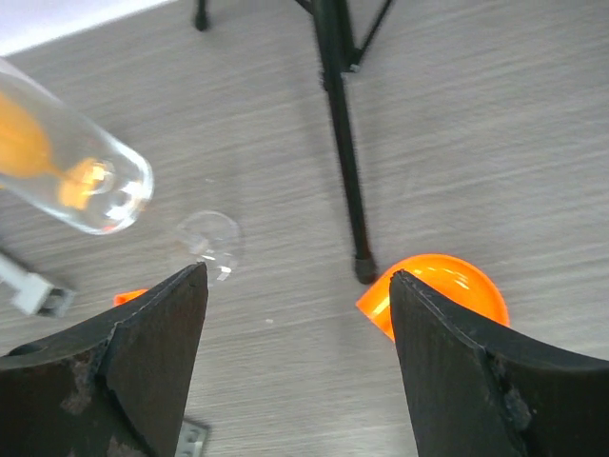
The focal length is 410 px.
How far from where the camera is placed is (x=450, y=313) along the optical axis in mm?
98

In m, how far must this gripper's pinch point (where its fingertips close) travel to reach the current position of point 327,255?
0.201

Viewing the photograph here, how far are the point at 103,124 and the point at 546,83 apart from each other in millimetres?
454

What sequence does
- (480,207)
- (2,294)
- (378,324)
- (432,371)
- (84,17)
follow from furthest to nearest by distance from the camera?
(84,17), (2,294), (480,207), (378,324), (432,371)

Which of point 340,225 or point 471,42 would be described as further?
point 471,42

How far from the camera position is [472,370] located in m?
0.076

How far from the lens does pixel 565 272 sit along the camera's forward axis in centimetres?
29.9

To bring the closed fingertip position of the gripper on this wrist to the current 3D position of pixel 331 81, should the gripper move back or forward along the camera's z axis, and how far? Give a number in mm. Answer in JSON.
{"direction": "forward", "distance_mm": 93}

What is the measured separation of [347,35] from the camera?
353 mm

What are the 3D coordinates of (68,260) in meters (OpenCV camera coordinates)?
(-0.241, 0.033, 0.416)

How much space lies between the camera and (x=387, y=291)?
1.009 feet

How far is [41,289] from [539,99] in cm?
47.1

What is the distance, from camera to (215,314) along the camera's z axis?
14.00 inches

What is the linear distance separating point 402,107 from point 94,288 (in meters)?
0.340

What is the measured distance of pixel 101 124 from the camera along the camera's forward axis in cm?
46.9

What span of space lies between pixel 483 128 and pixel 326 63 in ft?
0.602

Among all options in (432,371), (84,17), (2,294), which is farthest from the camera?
(84,17)

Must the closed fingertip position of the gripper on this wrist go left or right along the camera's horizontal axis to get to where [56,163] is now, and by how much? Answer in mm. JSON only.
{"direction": "left", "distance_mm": 123}

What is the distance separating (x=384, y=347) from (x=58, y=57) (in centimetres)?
54.2

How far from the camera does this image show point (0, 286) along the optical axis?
427 mm

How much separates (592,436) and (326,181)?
1.084 feet

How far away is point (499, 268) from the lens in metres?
0.312

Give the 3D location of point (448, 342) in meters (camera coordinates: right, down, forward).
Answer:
(0.031, 0.024, 0.088)

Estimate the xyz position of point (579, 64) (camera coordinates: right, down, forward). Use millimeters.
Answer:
(236, -141, 350)

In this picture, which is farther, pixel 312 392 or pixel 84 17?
pixel 84 17

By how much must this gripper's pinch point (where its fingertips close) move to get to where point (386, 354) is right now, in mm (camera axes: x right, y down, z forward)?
(66, 78, 161)

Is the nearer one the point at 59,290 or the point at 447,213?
the point at 447,213
